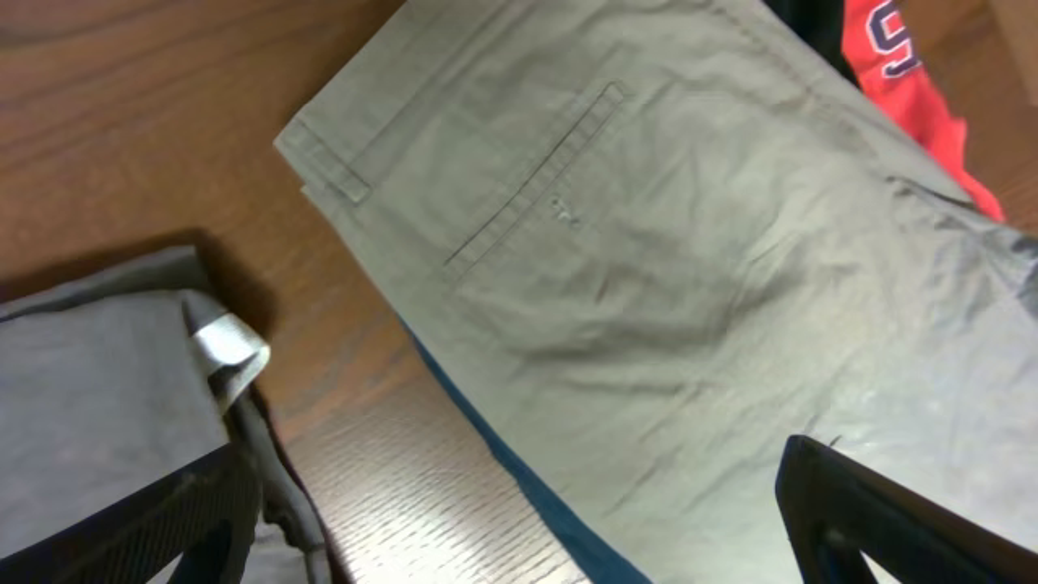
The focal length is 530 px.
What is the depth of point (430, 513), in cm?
30.5
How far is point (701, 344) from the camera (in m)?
0.295
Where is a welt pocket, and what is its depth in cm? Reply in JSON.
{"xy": [571, 145], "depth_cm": 28.0}
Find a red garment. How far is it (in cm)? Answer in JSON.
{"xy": [896, 81], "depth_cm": 33.8}
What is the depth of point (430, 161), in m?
0.271
